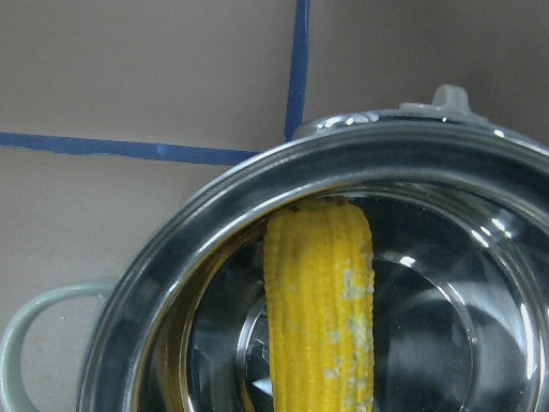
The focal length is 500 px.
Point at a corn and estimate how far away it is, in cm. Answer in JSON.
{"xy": [318, 240], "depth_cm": 21.2}
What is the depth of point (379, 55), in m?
0.293
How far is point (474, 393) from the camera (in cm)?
27.8
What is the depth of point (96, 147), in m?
0.302
